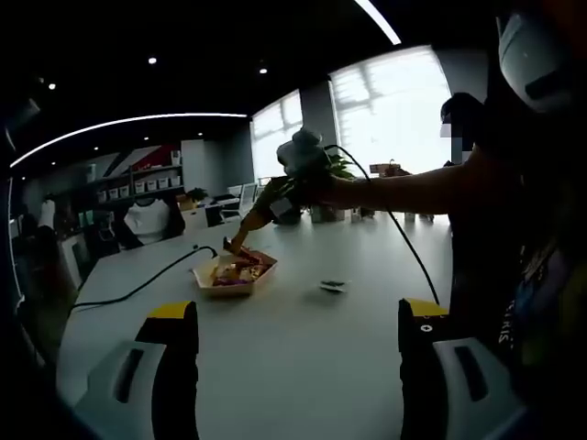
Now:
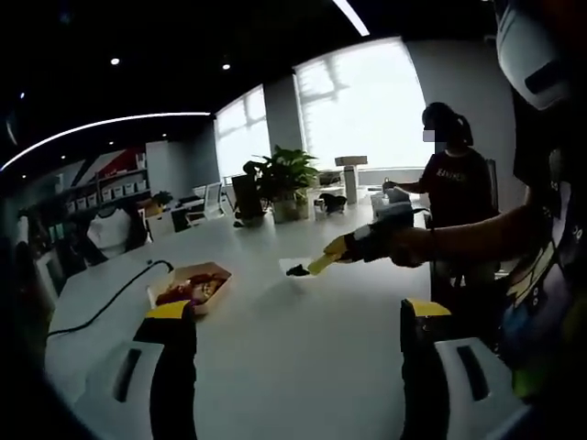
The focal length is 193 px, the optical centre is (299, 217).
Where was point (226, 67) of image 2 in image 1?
[262, 71]
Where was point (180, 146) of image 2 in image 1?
[216, 145]
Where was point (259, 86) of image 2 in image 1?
[295, 91]
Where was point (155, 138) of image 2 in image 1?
[191, 137]
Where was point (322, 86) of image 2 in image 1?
[357, 94]
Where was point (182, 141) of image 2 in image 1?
[218, 141]
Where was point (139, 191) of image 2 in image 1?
[173, 186]
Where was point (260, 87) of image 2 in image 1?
[296, 92]
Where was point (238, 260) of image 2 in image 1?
[278, 253]
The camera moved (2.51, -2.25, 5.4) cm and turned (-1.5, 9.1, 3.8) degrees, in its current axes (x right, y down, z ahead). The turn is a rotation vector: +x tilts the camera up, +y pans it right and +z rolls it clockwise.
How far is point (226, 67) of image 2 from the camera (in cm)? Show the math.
In image 1: (262, 71)
Lens distortion: too large to triangulate
Depth ≈ 182.9 cm
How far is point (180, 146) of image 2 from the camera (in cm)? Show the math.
In image 1: (216, 145)
Lens distortion: too large to triangulate
Depth ≈ 414.0 cm
